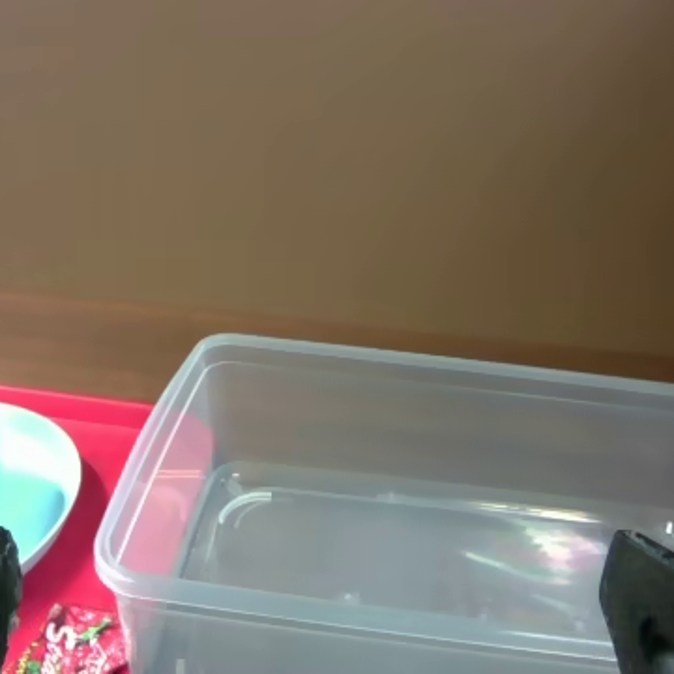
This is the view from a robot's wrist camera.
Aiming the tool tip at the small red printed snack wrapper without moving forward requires 10.2 cm left and 16.2 cm down.
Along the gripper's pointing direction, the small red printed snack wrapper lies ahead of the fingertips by 11.0 cm.
